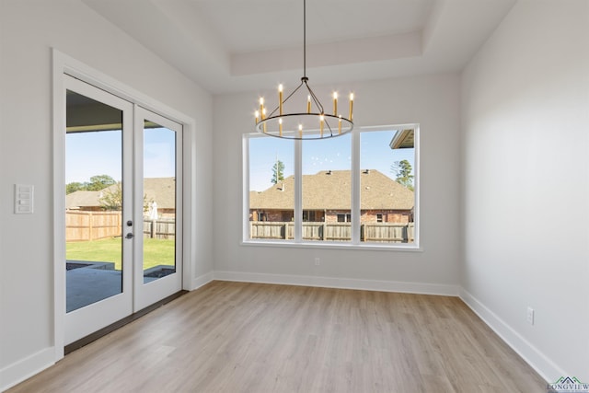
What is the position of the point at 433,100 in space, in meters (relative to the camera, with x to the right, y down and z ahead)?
(1.89, -1.30, 4.00)

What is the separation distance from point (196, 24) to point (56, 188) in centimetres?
213

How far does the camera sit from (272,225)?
15.4 feet

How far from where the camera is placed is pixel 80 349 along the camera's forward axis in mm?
2471

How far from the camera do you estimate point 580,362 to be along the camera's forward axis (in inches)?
72.0

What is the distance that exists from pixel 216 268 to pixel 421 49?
4168mm

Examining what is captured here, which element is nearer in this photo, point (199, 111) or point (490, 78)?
point (490, 78)

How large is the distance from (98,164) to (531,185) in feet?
12.5

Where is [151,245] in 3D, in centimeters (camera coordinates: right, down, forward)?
(-172, 59, 355)

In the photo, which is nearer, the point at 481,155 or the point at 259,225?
the point at 481,155

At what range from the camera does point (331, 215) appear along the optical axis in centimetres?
448

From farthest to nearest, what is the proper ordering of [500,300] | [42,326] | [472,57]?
[472,57] > [500,300] > [42,326]

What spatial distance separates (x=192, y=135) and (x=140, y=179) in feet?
3.65

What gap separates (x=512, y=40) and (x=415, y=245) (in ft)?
8.55

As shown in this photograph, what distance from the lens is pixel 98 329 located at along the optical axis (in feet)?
9.23

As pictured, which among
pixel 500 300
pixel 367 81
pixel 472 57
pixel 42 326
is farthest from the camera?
pixel 367 81

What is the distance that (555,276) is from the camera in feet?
6.72

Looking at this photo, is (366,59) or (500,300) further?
(366,59)

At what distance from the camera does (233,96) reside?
4.67 meters

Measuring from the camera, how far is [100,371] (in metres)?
2.17

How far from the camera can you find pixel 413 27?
339 cm

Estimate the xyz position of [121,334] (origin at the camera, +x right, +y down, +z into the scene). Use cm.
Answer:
(-161, 129, 275)

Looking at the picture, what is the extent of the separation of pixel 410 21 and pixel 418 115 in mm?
1205
